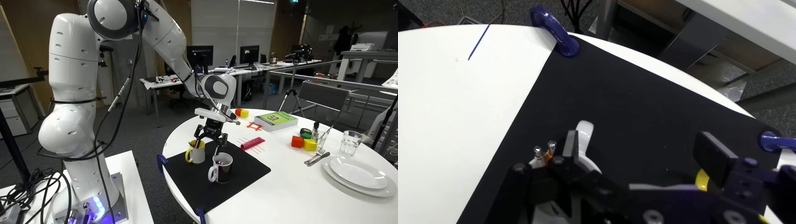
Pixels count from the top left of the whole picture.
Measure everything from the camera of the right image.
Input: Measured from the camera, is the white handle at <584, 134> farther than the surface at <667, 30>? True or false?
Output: False.
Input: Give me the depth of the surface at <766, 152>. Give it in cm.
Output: About 31.3 cm.
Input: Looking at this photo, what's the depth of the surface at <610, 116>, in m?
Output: About 0.309 m.
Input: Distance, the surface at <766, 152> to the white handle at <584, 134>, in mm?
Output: About 282 mm.
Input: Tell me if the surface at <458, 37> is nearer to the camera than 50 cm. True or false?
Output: True.
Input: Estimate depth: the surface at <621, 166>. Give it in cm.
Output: About 29.5 cm.
